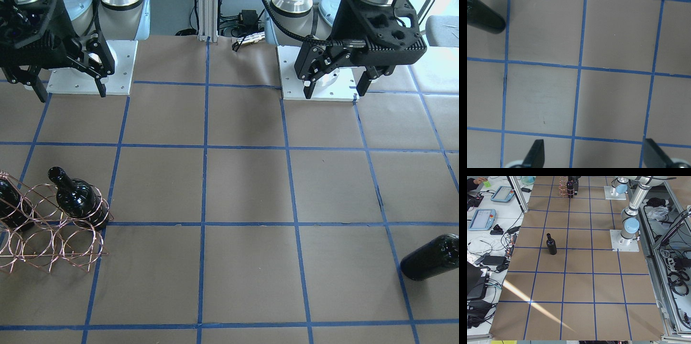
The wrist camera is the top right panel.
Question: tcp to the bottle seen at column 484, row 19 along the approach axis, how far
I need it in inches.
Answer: ~10.8 inches

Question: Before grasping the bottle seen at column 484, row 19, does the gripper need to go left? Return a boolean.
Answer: true

